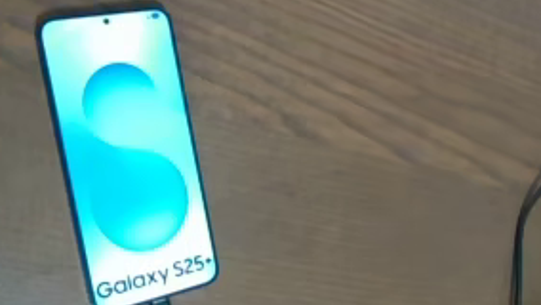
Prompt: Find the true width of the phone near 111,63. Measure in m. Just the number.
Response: 0.074

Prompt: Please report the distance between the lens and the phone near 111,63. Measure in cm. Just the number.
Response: 32.8

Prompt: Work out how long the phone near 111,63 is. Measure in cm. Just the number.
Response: 16.1

